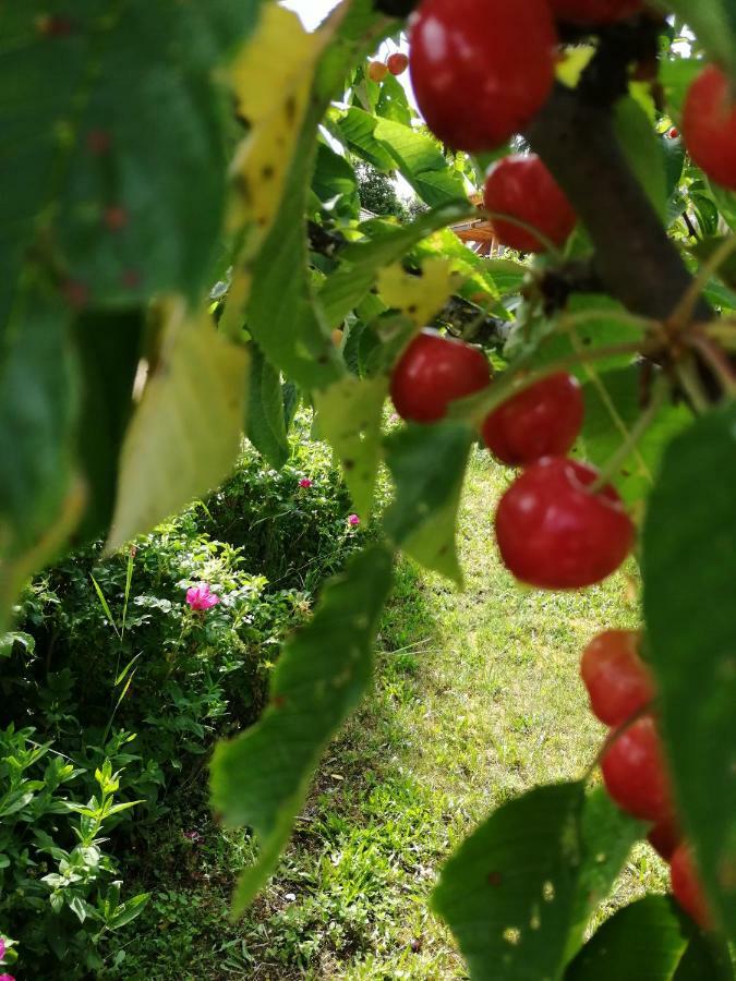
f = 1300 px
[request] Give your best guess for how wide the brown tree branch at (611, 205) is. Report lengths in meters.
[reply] 0.013 meters
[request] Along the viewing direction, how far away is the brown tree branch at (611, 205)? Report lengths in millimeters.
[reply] 241 millimeters
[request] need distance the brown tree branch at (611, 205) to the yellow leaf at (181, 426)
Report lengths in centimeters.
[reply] 9.7 centimeters
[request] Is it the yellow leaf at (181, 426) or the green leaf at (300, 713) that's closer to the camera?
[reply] the yellow leaf
